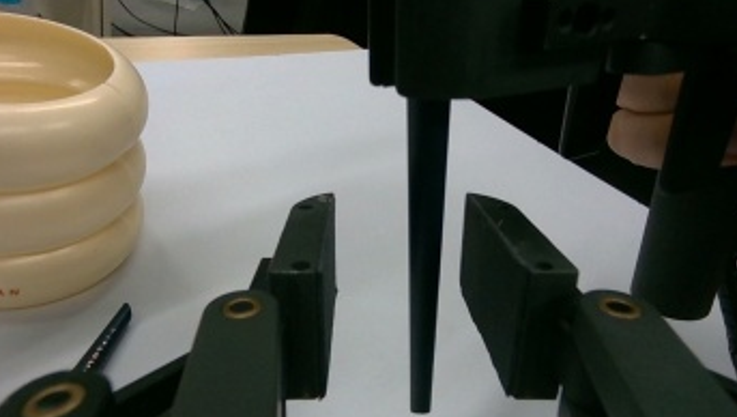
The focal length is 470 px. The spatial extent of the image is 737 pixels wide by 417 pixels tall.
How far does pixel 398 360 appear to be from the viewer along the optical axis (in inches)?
9.81

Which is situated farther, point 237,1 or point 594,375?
point 237,1

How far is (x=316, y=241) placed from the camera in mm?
82

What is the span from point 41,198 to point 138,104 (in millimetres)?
51

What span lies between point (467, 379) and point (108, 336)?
179 mm

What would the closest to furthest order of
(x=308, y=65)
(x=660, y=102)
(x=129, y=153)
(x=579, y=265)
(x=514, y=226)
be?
1. (x=514, y=226)
2. (x=660, y=102)
3. (x=129, y=153)
4. (x=579, y=265)
5. (x=308, y=65)

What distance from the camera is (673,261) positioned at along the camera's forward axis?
16.1 cm

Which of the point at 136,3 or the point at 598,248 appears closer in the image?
the point at 598,248

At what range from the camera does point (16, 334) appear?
0.19 meters

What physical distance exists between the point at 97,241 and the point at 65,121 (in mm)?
63

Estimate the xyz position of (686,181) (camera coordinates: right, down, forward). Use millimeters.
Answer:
(73, -6, 107)

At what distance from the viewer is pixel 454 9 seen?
68 millimetres

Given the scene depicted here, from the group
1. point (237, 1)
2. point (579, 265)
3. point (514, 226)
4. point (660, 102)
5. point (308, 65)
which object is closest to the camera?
point (514, 226)

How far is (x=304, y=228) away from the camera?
0.09 meters

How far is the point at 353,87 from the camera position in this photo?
0.51 meters

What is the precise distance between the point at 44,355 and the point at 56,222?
0.06m

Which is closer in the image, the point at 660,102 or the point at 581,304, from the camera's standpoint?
the point at 581,304

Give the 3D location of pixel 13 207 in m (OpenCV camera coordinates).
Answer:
(-0.127, 0.000, 0.163)

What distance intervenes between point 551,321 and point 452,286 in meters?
0.24

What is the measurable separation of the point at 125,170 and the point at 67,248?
1.54 inches

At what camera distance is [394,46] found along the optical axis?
0.248 ft

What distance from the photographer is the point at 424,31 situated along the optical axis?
70 millimetres

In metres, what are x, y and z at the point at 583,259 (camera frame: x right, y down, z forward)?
(0.173, 0.041, 0.378)
